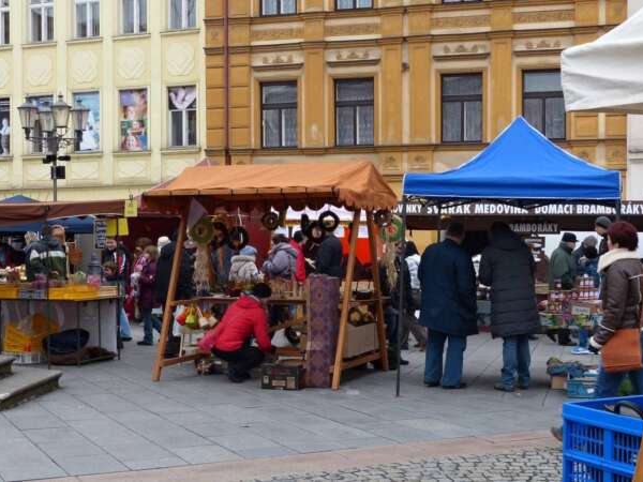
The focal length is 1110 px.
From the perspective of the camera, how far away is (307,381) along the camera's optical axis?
40.4 ft

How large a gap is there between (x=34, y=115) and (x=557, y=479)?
1457cm

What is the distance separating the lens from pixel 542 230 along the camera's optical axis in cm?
2078

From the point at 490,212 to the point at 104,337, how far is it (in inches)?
326

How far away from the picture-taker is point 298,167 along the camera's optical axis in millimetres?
12571

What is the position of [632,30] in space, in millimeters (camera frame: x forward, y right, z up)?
(3893, 1092, 739)

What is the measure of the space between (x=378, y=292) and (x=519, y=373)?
7.32 feet

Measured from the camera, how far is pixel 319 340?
1241 centimetres

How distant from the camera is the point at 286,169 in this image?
12586 millimetres

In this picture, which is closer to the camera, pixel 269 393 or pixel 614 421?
pixel 614 421

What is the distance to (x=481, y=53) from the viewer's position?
27.3 metres

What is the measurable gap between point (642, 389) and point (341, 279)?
21.5 feet

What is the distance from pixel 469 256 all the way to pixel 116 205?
5.08m

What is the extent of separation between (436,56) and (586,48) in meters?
23.9

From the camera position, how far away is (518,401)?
11404 mm

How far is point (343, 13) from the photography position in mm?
28281

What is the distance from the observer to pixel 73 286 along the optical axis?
47.5ft

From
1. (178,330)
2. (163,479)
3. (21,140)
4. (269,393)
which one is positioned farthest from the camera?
(21,140)

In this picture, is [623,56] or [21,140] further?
[21,140]

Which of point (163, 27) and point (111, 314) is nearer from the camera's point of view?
point (111, 314)

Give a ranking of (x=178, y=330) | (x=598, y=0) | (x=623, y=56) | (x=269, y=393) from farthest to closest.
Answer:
(x=598, y=0), (x=178, y=330), (x=269, y=393), (x=623, y=56)

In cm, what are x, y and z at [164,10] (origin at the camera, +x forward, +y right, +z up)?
(3035, -429, 631)

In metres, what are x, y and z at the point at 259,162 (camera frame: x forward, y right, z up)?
(28.86, -1.60, 2.05)
